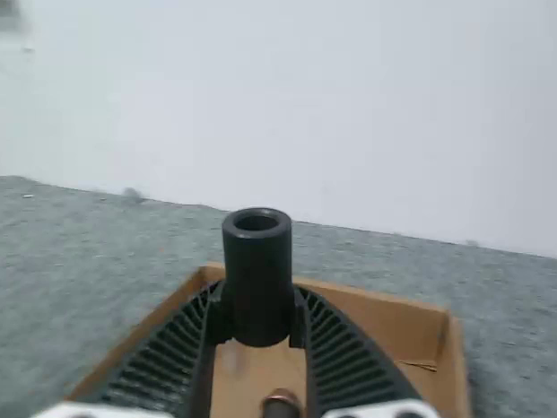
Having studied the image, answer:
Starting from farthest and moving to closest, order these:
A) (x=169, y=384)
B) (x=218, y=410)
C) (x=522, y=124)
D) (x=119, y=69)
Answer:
(x=119, y=69) → (x=522, y=124) → (x=218, y=410) → (x=169, y=384)

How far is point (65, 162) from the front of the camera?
0.555 m

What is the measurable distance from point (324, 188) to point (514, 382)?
254 mm

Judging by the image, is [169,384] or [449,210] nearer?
[169,384]

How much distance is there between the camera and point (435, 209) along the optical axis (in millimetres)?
412

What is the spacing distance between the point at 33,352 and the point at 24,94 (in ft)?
1.284

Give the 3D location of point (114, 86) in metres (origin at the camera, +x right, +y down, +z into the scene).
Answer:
(-0.192, -0.143, 0.479)

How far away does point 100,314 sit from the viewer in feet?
1.030

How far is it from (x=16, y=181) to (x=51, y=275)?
1.040 feet

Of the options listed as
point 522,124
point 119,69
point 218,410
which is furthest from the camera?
point 119,69

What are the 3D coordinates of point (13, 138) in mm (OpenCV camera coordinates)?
(-367, -98, 570)

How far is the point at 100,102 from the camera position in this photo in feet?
1.627

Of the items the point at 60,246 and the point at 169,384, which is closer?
the point at 169,384

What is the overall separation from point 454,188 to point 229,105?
249 millimetres

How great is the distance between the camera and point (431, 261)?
388mm

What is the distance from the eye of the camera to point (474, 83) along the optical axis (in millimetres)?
353

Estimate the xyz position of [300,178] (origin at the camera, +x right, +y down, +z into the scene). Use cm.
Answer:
(2.4, -3.4, 44.8)

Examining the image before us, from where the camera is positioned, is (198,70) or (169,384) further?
(198,70)

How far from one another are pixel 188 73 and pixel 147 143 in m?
0.109

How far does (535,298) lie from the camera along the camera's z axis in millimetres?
332

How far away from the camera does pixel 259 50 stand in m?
0.404

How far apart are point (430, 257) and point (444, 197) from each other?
6.2 cm

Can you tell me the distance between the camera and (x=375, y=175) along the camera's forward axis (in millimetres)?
419
